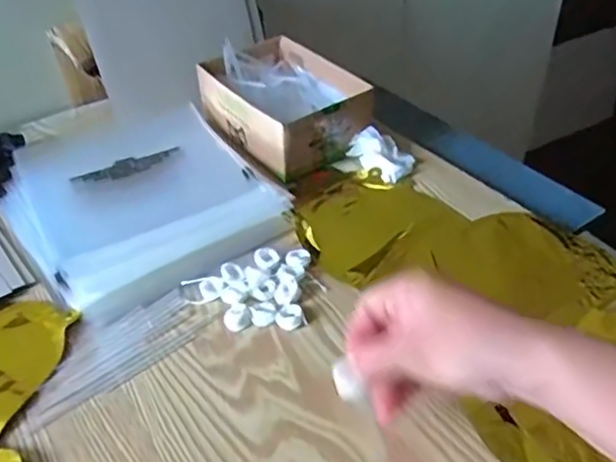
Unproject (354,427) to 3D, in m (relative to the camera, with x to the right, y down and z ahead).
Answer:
(0.032, 0.134, 0.404)

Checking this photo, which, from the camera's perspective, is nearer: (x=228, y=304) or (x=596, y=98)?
(x=228, y=304)

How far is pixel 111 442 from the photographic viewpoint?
404 mm

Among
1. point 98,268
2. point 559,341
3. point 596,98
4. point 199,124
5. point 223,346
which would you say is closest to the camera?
point 559,341

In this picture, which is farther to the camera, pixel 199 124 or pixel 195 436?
pixel 199 124

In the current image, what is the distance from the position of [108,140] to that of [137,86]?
98mm

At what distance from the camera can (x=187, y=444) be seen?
1.310ft

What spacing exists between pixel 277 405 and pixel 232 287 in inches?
4.70

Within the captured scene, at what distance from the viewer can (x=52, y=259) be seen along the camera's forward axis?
1.725ft

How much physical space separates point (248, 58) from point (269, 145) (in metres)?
0.153

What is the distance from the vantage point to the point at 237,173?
60.7 cm

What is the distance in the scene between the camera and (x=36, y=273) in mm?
533

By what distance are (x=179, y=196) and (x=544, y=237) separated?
0.353 m

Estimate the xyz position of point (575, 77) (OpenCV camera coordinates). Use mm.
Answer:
(660, -379, 1459)

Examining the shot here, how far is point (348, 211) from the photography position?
59.2 cm

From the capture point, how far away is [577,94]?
148.5 centimetres

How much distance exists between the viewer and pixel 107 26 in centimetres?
70.8

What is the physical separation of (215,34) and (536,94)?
955mm

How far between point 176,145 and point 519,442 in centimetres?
45.2

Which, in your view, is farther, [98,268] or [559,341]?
[98,268]

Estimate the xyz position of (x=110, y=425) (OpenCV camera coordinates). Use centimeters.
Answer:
(-13.8, 13.6, 41.3)

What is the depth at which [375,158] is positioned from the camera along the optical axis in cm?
63.1

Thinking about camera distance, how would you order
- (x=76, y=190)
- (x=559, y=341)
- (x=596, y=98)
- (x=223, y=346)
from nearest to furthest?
(x=559, y=341)
(x=223, y=346)
(x=76, y=190)
(x=596, y=98)
